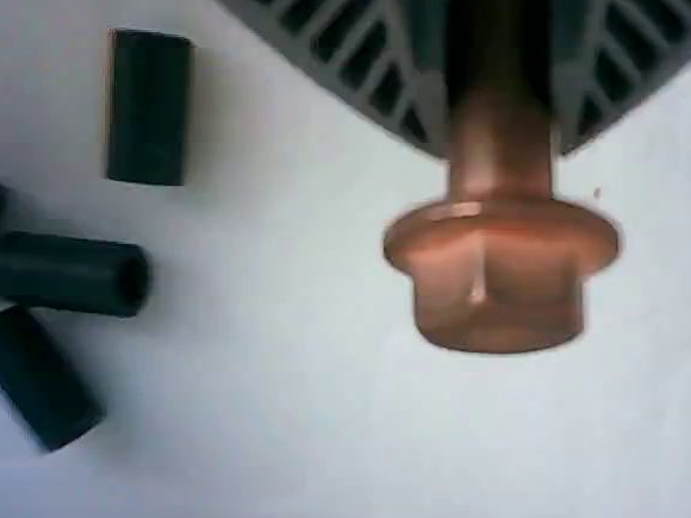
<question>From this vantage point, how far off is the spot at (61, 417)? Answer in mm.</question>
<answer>233 millimetres</answer>
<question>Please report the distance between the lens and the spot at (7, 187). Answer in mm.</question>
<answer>248 millimetres</answer>
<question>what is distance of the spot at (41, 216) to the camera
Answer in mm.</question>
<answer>249 millimetres</answer>
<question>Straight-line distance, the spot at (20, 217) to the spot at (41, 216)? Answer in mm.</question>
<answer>8 millimetres</answer>
